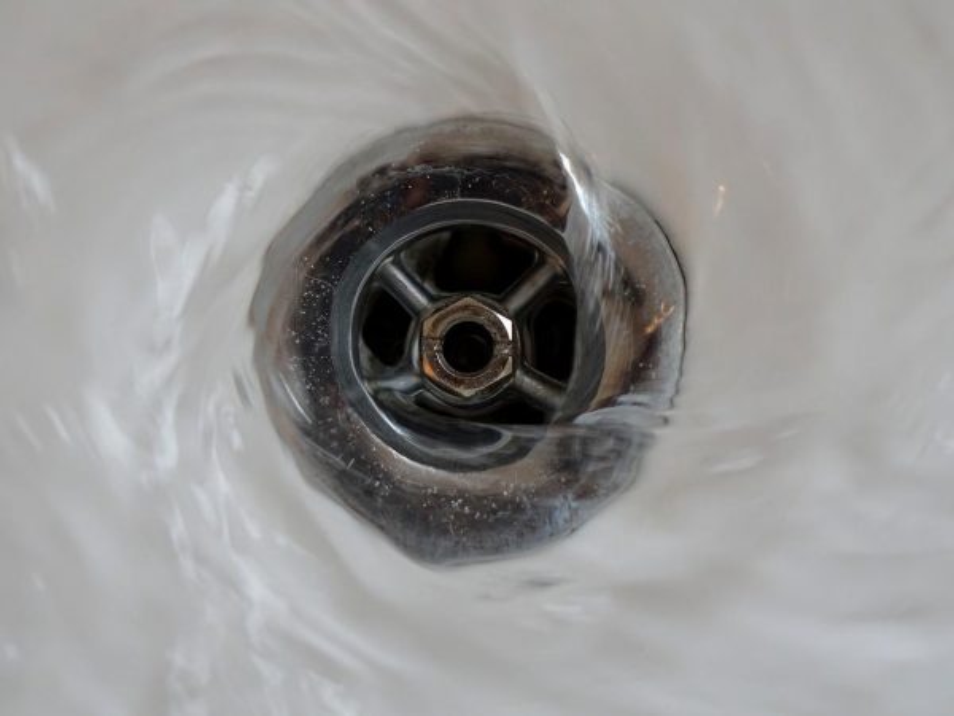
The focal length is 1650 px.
* **measured depth of the point at <845, 377>:** 233 mm
* **line length the drain hole located at <479, 260> to the hex nut located at <484, 374>:** 19 mm
* **line length the drain cover located at <469, 338> to the point at <845, 377>:** 62 mm
* **depth to the hex nut:** 260 mm
* **the drain hole located at <479, 260> distance from viewpoint:** 266 mm
* **Distance (the point at <593, 51>, the point at <242, 358>):** 69 mm
* **measured depth of the point at <646, 607>:** 237 mm
* **the point at <242, 358> camera depth:** 247 mm
